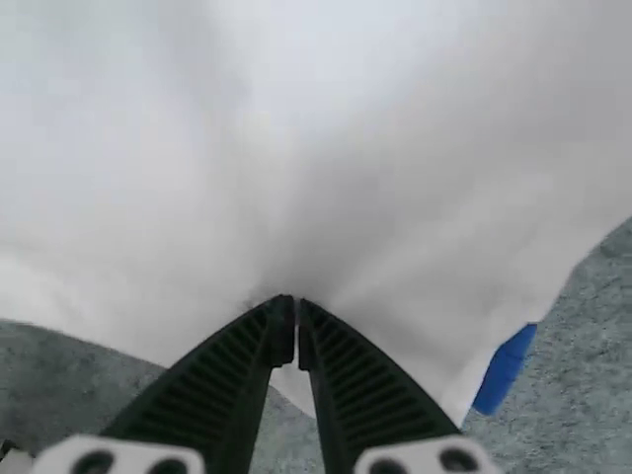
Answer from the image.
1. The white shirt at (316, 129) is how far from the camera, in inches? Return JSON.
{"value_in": 5.7}
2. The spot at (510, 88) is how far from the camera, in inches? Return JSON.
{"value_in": 5.4}
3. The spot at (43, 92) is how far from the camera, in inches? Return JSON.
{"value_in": 5.4}
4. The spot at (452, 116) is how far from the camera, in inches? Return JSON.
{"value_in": 5.5}
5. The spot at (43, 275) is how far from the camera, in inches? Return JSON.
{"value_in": 6.7}
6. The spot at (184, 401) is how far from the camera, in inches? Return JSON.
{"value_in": 3.5}
